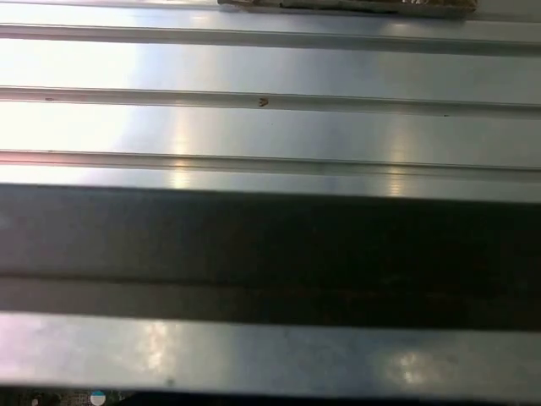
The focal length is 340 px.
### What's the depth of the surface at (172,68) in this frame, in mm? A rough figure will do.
About 209 millimeters from the camera.

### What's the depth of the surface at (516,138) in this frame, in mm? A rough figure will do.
About 210 millimeters from the camera.

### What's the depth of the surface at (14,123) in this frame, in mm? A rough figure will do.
About 207 millimeters from the camera.

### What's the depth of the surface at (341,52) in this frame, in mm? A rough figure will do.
About 210 millimeters from the camera.

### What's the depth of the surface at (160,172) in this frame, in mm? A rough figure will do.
About 210 millimeters from the camera.

